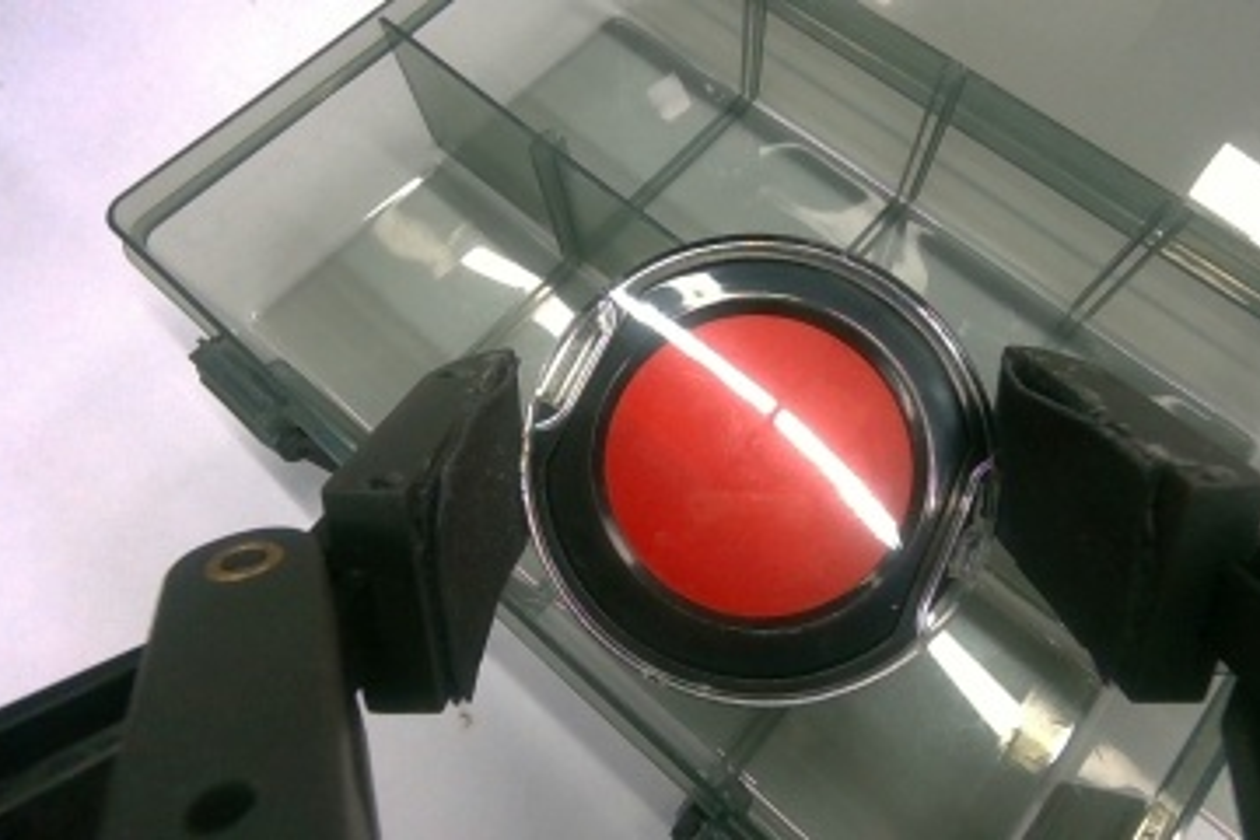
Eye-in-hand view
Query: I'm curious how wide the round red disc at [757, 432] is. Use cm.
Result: Around 3.5 cm across.
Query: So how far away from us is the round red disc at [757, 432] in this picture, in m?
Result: About 0.088 m.
